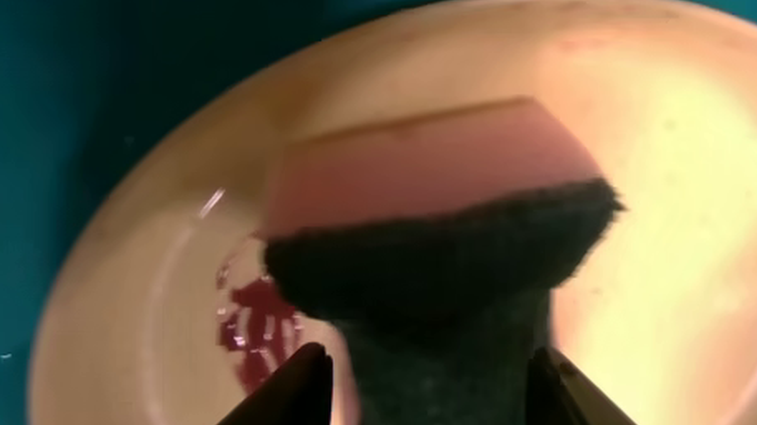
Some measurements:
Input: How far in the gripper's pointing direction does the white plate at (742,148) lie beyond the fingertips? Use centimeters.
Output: The white plate at (742,148) is 3.5 cm ahead.
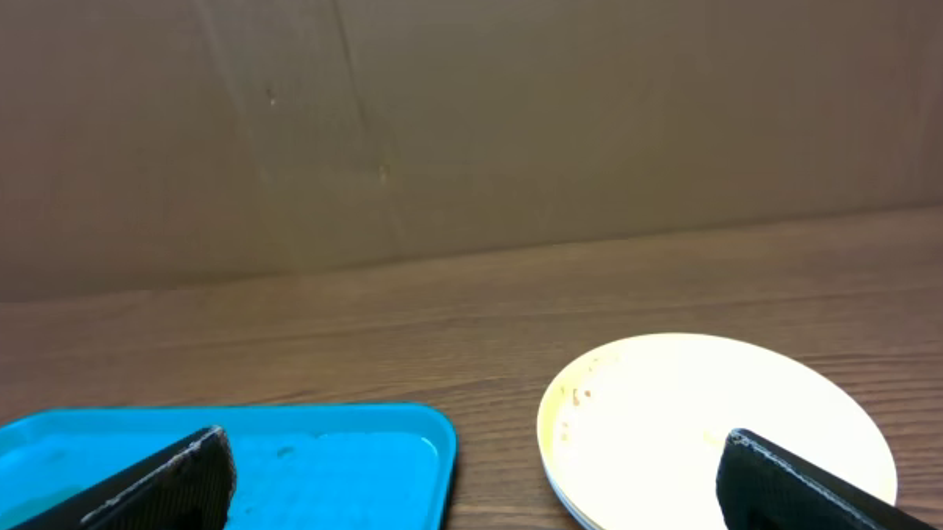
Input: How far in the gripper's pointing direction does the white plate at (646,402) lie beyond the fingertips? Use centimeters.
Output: The white plate at (646,402) is 20.3 cm ahead.
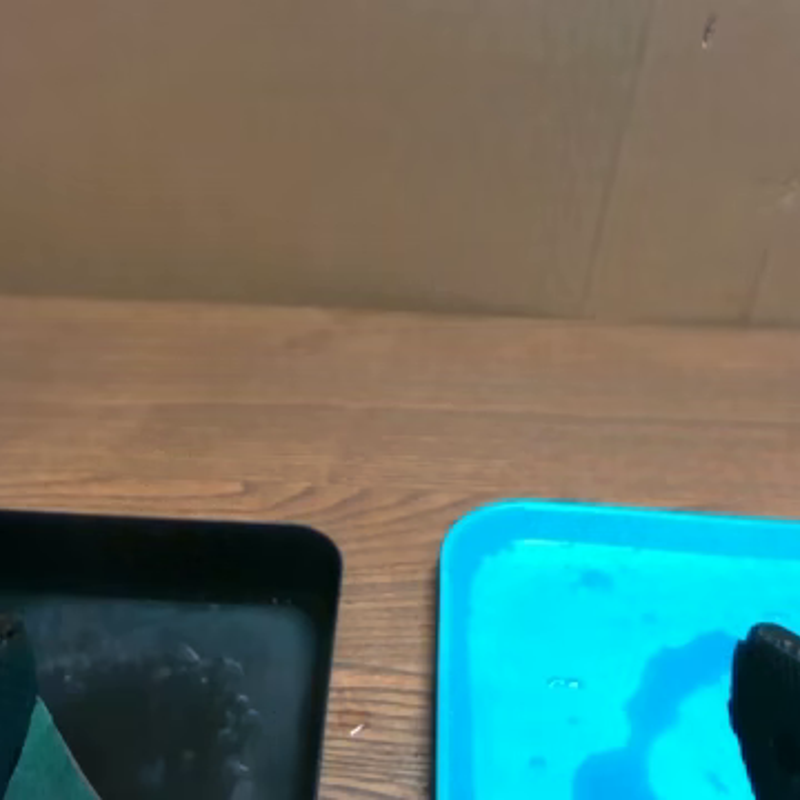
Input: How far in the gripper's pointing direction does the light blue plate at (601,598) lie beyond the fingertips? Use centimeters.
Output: The light blue plate at (601,598) is 18.9 cm ahead.
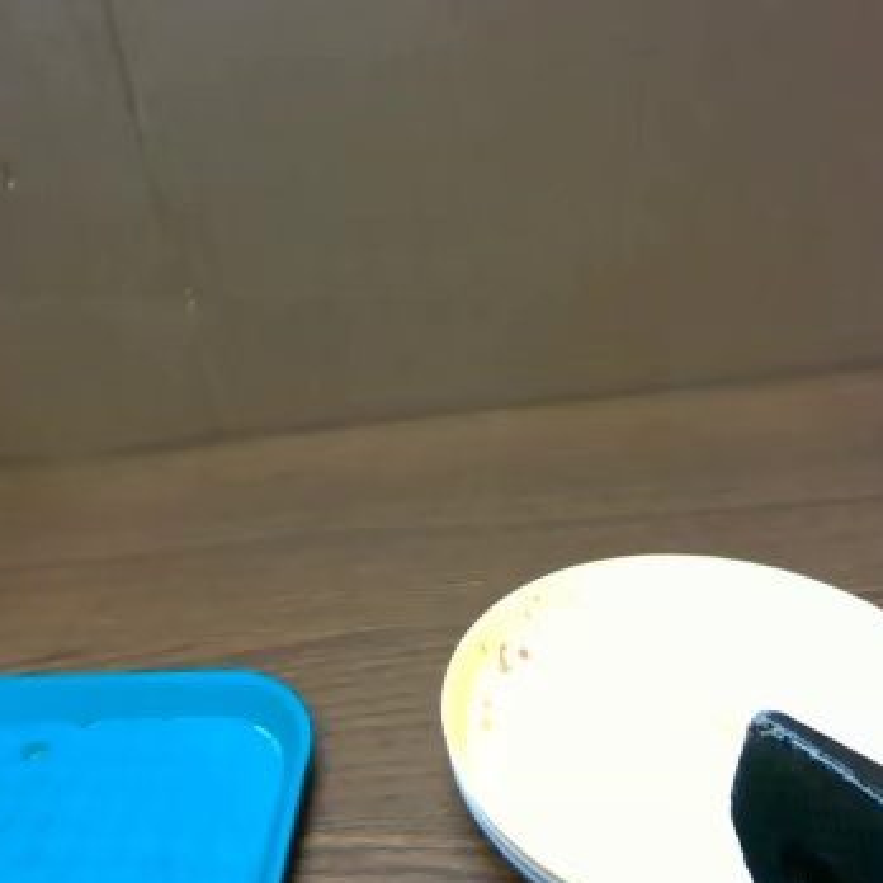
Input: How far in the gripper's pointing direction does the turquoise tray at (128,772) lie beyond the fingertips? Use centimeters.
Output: The turquoise tray at (128,772) is 18.8 cm ahead.
